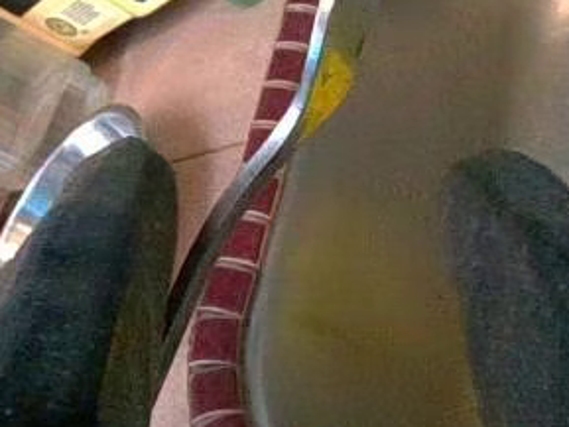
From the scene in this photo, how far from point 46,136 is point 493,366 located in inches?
15.47

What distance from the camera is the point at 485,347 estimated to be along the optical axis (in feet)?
0.285

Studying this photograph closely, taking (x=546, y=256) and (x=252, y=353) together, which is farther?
(x=252, y=353)

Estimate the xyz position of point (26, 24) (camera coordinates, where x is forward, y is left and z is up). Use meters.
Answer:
(0.440, 0.150, 0.110)

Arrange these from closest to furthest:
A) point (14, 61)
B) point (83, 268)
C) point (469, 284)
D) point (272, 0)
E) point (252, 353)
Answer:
1. point (83, 268)
2. point (469, 284)
3. point (252, 353)
4. point (272, 0)
5. point (14, 61)

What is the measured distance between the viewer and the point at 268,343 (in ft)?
0.943

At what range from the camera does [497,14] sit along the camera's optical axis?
0.382m

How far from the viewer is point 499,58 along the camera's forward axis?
38.5cm

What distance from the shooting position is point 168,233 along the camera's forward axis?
0.089 meters

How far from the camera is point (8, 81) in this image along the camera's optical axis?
42.7cm

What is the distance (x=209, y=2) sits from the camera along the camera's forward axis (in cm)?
39.7

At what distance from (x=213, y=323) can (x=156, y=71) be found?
18.0cm

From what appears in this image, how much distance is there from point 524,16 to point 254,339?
0.712 feet

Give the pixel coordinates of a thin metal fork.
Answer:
(319, 42)

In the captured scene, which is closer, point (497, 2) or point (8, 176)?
point (497, 2)

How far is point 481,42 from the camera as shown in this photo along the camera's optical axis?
381 mm

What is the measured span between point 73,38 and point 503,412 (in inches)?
16.13

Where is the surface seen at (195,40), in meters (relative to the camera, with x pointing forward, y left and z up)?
(0.393, 0.045, 0.089)
